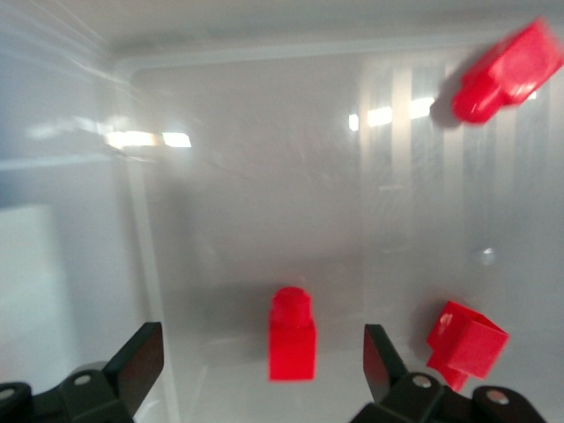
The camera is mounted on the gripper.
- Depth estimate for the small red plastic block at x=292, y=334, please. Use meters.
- Around 0.221 meters.
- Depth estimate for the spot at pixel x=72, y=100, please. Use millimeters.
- Around 224 millimeters.
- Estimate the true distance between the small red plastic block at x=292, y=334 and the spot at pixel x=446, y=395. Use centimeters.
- Around 12.9 centimeters.
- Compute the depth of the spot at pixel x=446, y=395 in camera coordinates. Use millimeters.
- Around 101 millimeters.
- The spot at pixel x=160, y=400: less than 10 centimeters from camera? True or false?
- False.
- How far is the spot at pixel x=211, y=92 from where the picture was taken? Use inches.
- Around 8.8 inches.
